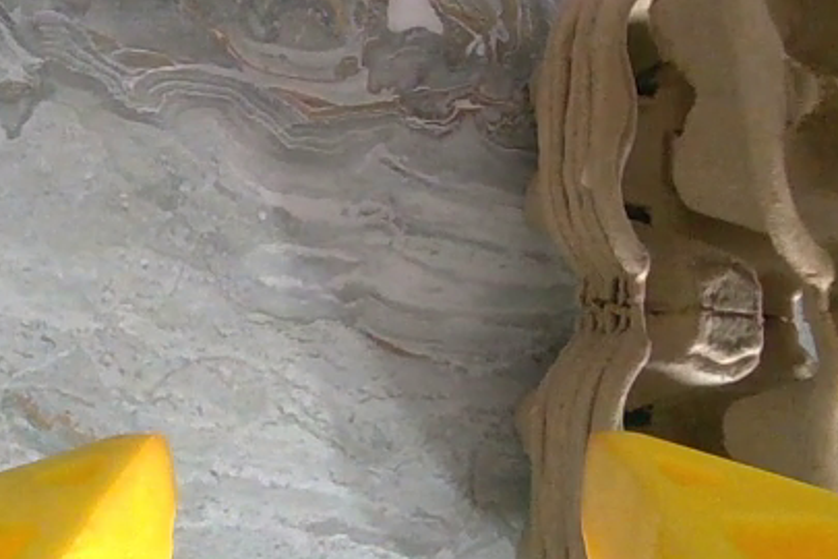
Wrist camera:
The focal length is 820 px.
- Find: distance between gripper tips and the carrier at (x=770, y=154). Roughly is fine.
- 13 centimeters
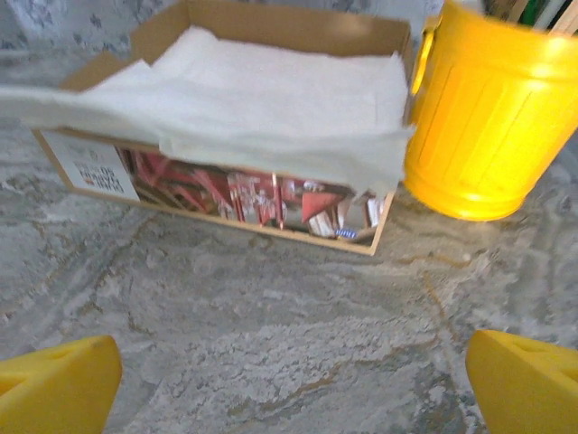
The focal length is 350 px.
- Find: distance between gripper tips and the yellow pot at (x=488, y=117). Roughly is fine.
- 16 centimeters
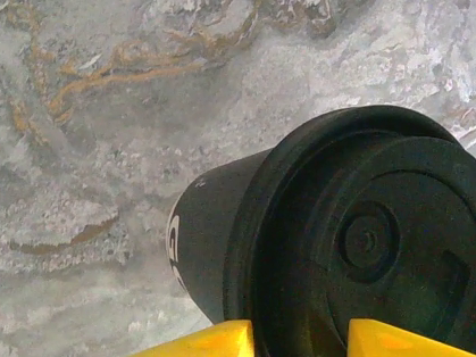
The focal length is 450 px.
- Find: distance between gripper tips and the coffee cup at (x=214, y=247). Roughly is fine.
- 3 centimeters
